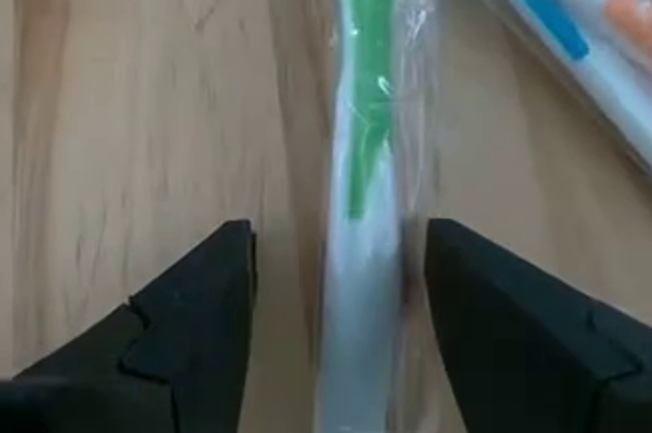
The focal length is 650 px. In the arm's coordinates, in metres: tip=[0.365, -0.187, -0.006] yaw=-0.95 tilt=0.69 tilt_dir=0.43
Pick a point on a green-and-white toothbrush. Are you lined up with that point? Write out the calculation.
Green-and-white toothbrush: pixel (368, 63)
Spot straight below the gripper: (334, 241)
Gap right in the image ≈ 0.004 m
Gap up in the image ≈ 0.028 m
Image right, in the arm's axes = (cos(yaw), sin(yaw)) = (cos(-0.95), sin(-0.95)) = (0.582, -0.813)
Image up, in the arm's axes = (-sin(yaw), cos(yaw)) = (0.813, 0.582)
Move = gap right × image right + gap up × image up = 0.004 × (0.582, -0.813) + 0.028 × (0.813, 0.582) = (0.025, 0.013) m
Goal = tip + move = (0.365, -0.187) + (0.025, 0.013) = (0.390, -0.174) m
Length of the move = √(0.025² + 0.013²) = 0.028 m
Lined up (within 0.02 m)? 0.028 ≥ 0.02, so no
